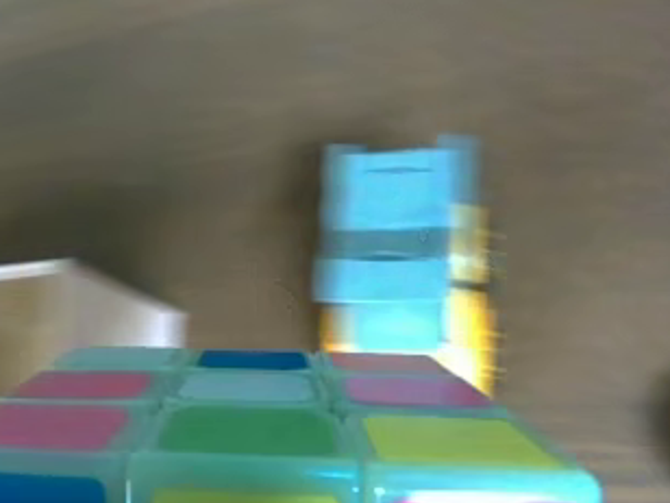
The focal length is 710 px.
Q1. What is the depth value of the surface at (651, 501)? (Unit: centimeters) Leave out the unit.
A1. 28.7

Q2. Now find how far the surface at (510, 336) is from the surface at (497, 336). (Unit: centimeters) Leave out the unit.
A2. 0.5

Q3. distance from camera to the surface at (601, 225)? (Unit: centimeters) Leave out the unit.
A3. 32.0

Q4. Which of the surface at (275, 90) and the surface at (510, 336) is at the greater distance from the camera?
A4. surface at (275, 90)

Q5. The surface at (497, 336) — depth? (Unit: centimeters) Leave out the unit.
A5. 31.6

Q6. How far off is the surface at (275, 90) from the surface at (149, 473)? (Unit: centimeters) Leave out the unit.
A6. 33.8

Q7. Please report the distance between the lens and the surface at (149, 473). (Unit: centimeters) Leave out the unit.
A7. 5.3

